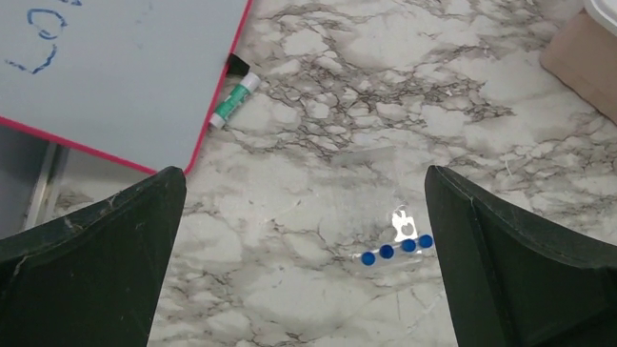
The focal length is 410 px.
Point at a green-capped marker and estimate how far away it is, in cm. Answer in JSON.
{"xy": [235, 102], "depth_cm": 49.8}
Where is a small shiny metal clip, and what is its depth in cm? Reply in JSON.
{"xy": [404, 223], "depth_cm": 48.3}
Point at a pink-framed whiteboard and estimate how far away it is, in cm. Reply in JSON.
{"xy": [64, 14], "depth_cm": 37.3}
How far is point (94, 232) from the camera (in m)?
0.087
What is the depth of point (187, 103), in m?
0.465
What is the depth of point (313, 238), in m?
0.470
